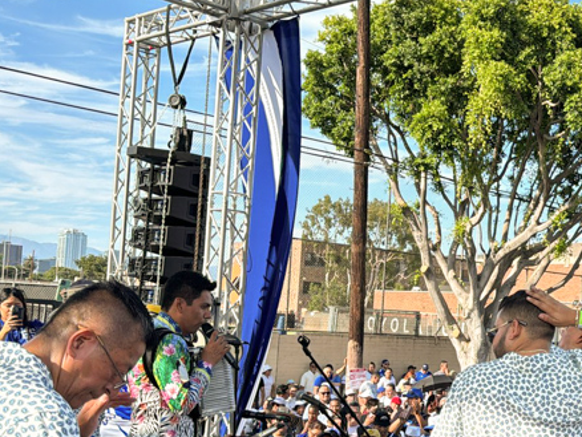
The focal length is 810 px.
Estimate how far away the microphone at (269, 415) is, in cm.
447.3
